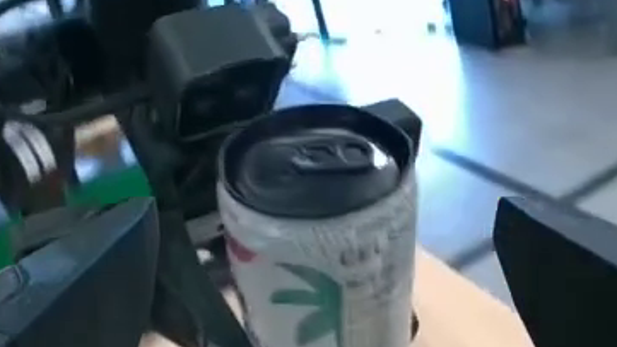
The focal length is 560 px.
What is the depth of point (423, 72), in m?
3.440
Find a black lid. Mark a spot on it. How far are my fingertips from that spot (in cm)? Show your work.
Where the fingertips would meet: pixel (343, 226), depth ≈ 10.9 cm
Black lid: pixel (317, 159), depth ≈ 15.7 cm
Forward = object depth − fingertip depth = 15.7 − 10.9 = 4.8 cm
Right of the fingertips ≈ -0.3 cm
Down from the fingertips ≈ -1.1 cm
Distance = √(forward² + right² + down²) = √(4.8² + (-0.3)² + (-1.1)²) = 4.9 cm
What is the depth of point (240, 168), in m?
0.157
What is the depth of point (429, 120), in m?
2.884
